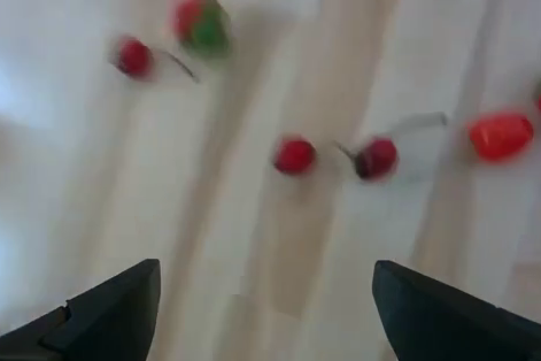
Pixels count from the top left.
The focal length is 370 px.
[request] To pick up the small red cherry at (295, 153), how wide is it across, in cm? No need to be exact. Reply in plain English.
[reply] About 2 cm, judging by the image.
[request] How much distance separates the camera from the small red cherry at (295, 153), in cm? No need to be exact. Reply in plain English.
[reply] Roughly 20 cm from the viewpoint.
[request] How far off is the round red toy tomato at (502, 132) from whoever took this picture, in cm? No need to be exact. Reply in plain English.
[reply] The depth is 17 cm.
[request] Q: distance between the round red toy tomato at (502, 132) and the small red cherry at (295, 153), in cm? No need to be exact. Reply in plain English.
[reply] Just about 10 cm.
